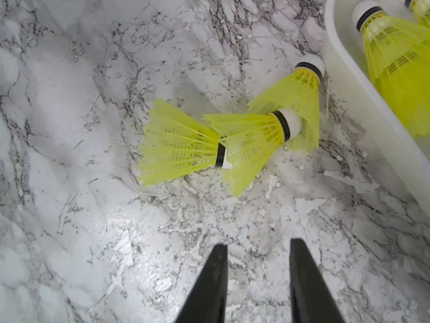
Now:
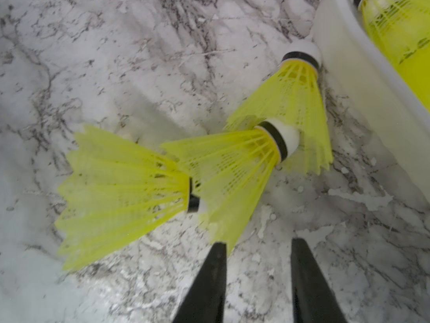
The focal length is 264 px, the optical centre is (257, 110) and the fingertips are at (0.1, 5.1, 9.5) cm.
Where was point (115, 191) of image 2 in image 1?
[170, 148]
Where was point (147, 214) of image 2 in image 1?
[188, 166]
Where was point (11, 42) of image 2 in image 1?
[117, 46]
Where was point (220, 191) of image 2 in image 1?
[241, 159]
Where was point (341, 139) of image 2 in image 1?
[339, 134]
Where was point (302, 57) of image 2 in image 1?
[309, 66]
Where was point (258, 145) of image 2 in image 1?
[271, 130]
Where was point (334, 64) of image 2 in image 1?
[335, 75]
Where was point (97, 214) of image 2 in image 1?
[157, 162]
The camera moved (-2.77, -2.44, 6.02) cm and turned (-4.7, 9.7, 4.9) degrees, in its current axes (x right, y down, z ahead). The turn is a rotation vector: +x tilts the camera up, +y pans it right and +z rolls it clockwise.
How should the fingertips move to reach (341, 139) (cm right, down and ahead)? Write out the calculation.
In image 1: (339, 134)
Lens distortion: small
With the camera's turn undone = (339, 134) rotated by (4.7, -9.7, -4.9) degrees = (293, 107)
Disparity in x = 293 - 341 = -48 px
Pixels from centre = 293 - 257 = 36 px
Depth = (focal length · move right - pixels from centre · move ahead) / disparity = (264 · (-2.77) - 36 · 6.02) / (-48) = (-731.28 - 216.72) / (-48) = -948 / (-48) = 19.8 cm
Right of the camera = (x - centre x) · depth / focal length = (341 - 257) · 19.8 / 264 = 6.3 cm
Down from the camera = (y - centre y) · depth / focal length = (139 - 110) · 19.8 / 264 = 2.2 cm
From the fingertips = (right, down, depth) - fingertips = (6.3, 2.2, 19.8) - (0.1, 5.1, 9.5) = (6.2, -2.9, 10.3) cm
Between the fingers? no
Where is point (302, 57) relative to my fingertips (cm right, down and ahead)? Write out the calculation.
In image 1: (309, 66)
Lens distortion: small
With the camera's turn undone = (309, 66) rotated by (4.7, -9.7, -4.9) degrees = (259, 42)
Disparity in x = 259 - 302 = -43 px
Pixels from centre = 259 - 257 = 2 px
Depth = (focal length · move right - pixels from centre · move ahead) / disparity = (264 · (-2.77) - 2 · 6.02) / (-43) = (-731.28 - 12.04) / (-43) = -743.32 / (-43) = 17.3 cm
Right of the camera ≈ 3.0 cm
Down from the camera ≈ -3.2 cm
From the fingertips = (right, down, depth) - fingertips = (3.0, -3.2, 17.3) - (0.1, 5.1, 9.5) = (2.9, -8.3, 7.8) cm
Between the fingers? no
